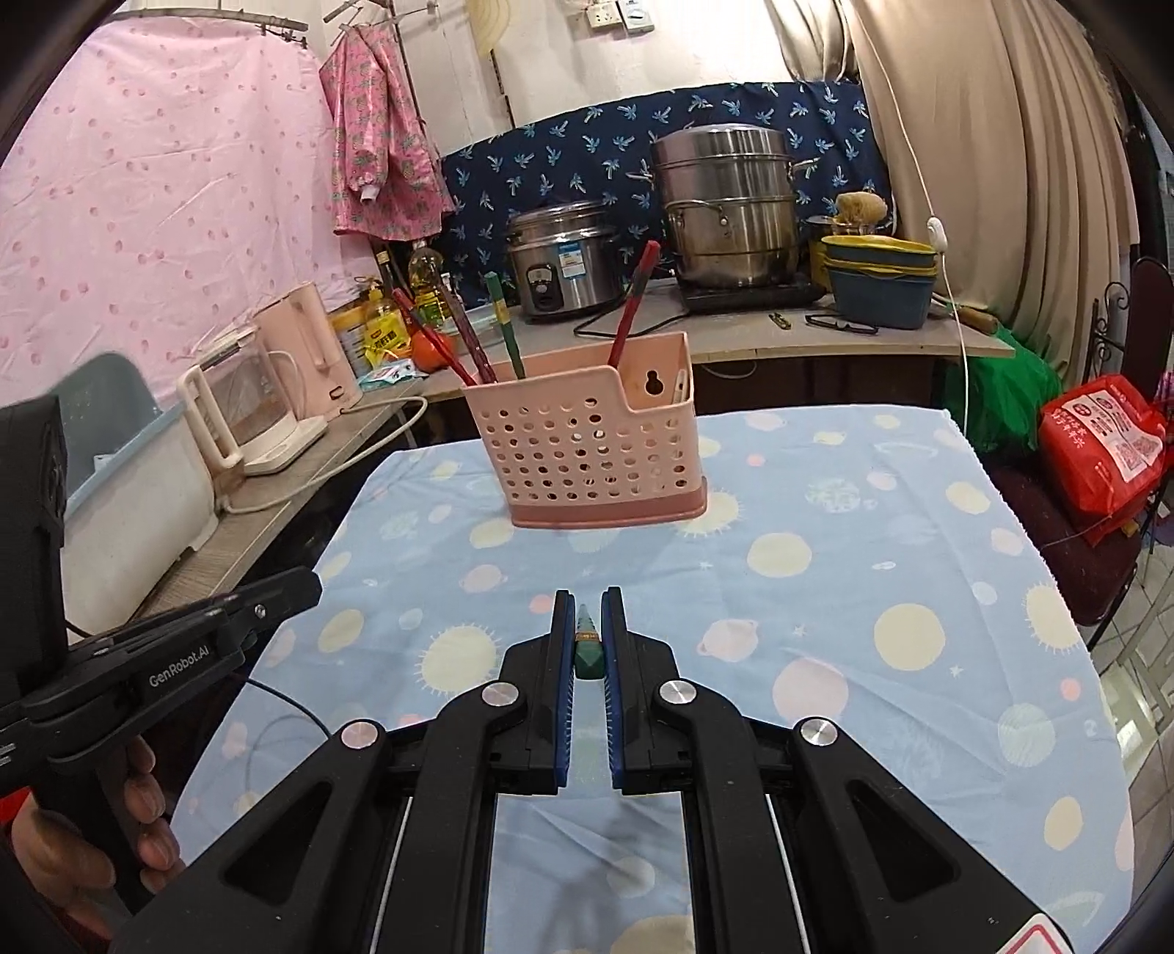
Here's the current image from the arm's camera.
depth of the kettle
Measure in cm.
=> approx. 54.0cm
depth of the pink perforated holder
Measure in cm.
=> approx. 36.5cm
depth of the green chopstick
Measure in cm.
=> approx. 11.2cm
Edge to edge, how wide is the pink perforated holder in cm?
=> approx. 17.8cm
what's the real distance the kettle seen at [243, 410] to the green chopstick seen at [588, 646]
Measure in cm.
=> approx. 70.2cm
